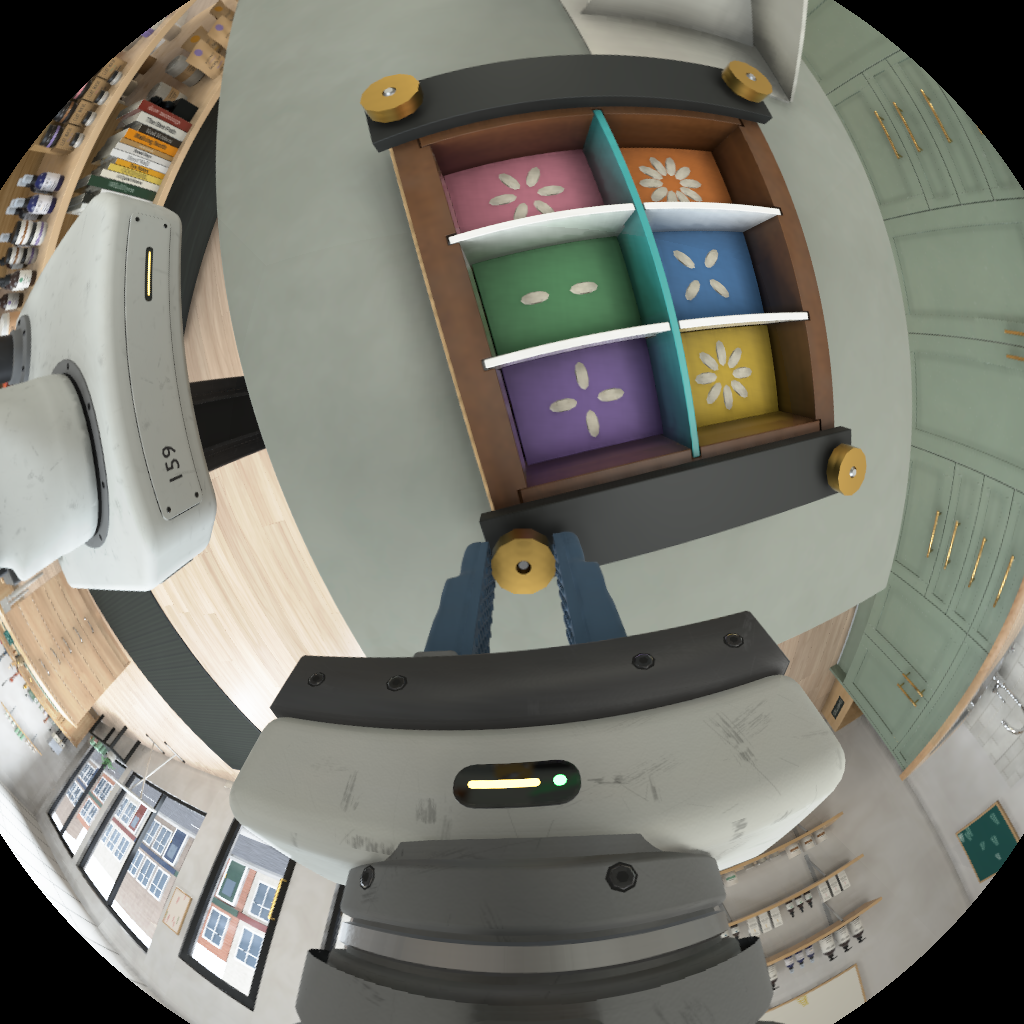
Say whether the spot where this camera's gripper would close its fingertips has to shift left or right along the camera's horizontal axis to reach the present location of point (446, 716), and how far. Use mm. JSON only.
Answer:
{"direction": "left", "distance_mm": 17}

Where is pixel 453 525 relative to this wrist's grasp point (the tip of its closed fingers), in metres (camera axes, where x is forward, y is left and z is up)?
(0.088, 0.046, 0.011)

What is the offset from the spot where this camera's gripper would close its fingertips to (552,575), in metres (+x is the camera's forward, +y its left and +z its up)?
(-0.008, -0.012, -0.007)

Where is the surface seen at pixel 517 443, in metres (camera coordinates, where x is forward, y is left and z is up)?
(0.178, -0.003, 0.034)

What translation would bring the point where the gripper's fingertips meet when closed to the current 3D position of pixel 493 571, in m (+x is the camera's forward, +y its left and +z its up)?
(-0.009, 0.013, -0.005)

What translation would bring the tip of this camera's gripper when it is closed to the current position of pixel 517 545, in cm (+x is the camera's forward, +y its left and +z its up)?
(-1.3, 0.3, 0.6)

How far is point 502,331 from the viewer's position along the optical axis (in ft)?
0.57

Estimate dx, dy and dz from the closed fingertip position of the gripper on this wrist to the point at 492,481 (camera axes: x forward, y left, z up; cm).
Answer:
(0.6, 1.4, 3.4)

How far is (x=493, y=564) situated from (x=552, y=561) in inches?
0.98

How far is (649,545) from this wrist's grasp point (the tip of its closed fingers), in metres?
0.06

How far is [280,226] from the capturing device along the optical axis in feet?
0.55

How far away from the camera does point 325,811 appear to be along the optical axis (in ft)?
0.12

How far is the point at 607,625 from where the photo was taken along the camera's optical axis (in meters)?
0.10

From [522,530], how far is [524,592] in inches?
1.09

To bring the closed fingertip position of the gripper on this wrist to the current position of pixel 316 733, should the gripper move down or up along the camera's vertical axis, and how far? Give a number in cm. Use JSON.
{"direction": "down", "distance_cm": 2.2}

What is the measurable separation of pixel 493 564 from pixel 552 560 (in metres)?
0.03

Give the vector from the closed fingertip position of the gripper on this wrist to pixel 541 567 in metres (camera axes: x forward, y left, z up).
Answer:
(-0.010, -0.007, -0.003)

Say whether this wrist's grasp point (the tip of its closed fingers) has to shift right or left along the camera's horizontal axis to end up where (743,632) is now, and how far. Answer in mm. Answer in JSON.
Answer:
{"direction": "right", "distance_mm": 45}

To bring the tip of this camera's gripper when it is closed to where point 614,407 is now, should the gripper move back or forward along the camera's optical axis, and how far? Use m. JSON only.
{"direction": "forward", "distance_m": 0.026}

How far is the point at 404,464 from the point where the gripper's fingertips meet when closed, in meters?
0.12
